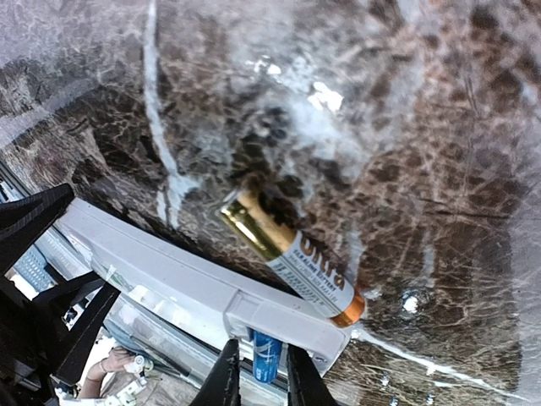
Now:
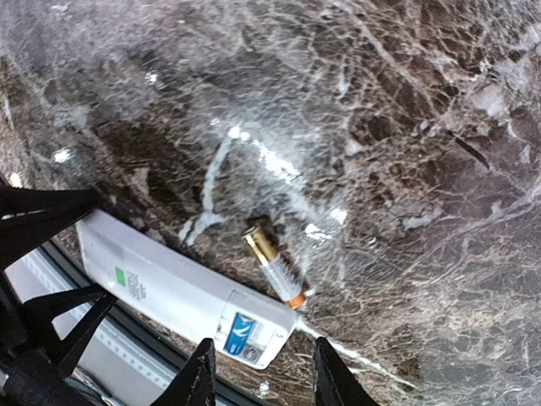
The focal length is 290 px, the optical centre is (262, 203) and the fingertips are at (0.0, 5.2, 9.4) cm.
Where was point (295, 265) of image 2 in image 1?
[338, 251]
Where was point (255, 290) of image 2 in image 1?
[281, 290]
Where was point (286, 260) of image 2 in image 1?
[318, 246]
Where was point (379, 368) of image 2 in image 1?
[481, 383]
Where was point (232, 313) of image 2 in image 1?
[241, 327]
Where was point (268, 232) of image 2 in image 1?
[272, 194]
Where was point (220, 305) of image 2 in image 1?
[217, 316]
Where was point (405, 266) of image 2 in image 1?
out of view
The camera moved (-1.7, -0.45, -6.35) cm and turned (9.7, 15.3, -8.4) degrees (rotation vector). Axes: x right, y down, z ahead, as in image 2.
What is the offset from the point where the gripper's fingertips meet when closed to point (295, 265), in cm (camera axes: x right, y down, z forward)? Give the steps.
Same point in image 1: (338, 251)
Lens distortion: small
With the camera's turn undone = (338, 251) rotated by (-9.7, -15.3, 8.4) degrees = (249, 306)
Parallax in x = 249 - 295 = -46 px
Pixels from centre = 249 - 262 = -13 px
Depth = (focal length · move right - pixels from centre · move ahead) / parallax = (290 · (-1.7) - (-13) · (-6.35)) / (-46) = (-493 - 82.55) / (-46) = -575.55 / (-46) = 12.5 cm
Right of the camera = (x - centre x) · depth / focal length = (295 - 262) · 12.5 / 290 = 1.4 cm
Down from the camera = (y - centre y) · depth / focal length = (265 - 203) · 12.5 / 290 = 2.7 cm
From the fingertips = (right, down, depth) - fingertips = (1.4, 2.7, 12.5) - (0.0, 5.2, 9.4) = (1.4, -2.5, 3.1) cm
Between the fingers? no
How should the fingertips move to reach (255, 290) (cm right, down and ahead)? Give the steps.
Same point in image 1: (281, 290)
Lens distortion: small
With the camera's turn undone = (281, 290) rotated by (-9.7, -15.3, 8.4) degrees = (183, 346)
Parallax in x = 183 - 255 = -72 px
Pixels from centre = 183 - 262 = -79 px
Depth = (focal length · move right - pixels from centre · move ahead) / parallax = (290 · (-1.7) - (-79) · (-6.35)) / (-72) = (-493 - 501.65) / (-72) = -994.65 / (-72) = 13.8 cm
Right of the camera ≈ -0.3 cm
Down from the camera ≈ 4.3 cm
From the fingertips = (right, down, depth) - fingertips = (-0.3, 4.3, 13.8) - (0.0, 5.2, 9.4) = (-0.3, -0.9, 4.4) cm
Between the fingers? no
